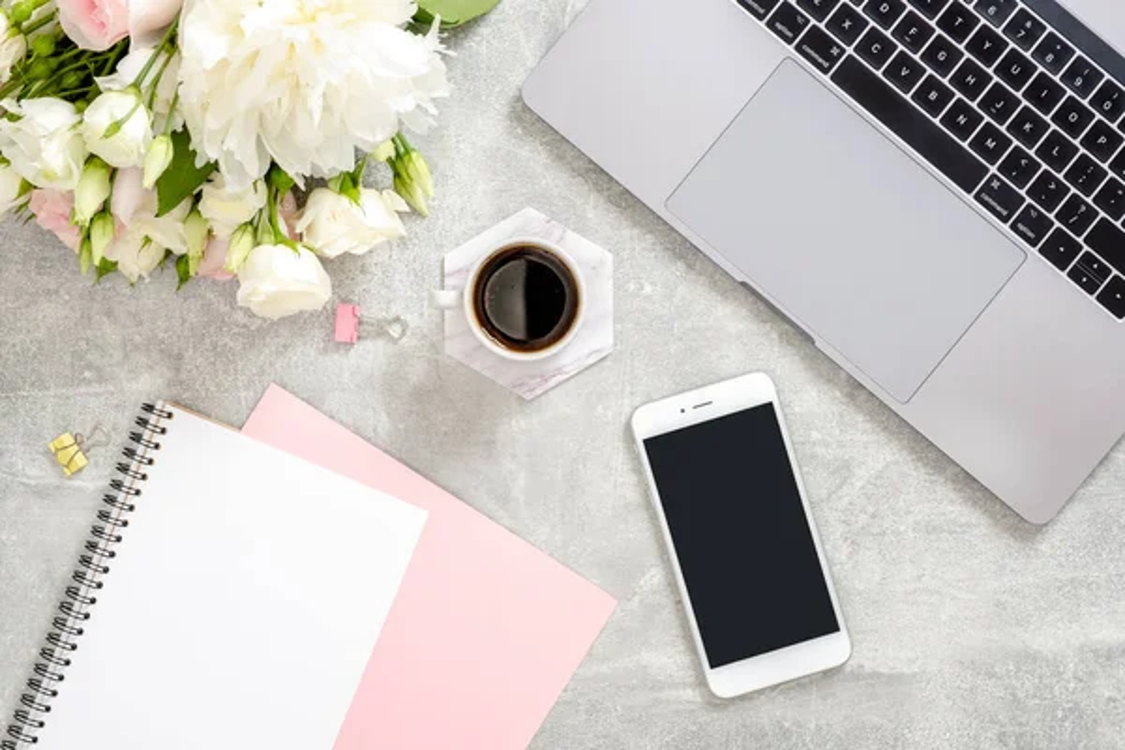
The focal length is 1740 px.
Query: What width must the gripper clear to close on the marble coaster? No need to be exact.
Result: 3 inches
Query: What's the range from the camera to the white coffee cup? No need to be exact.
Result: 35 inches
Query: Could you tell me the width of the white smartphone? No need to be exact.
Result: 3 inches
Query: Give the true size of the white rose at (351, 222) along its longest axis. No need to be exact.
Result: 2 inches
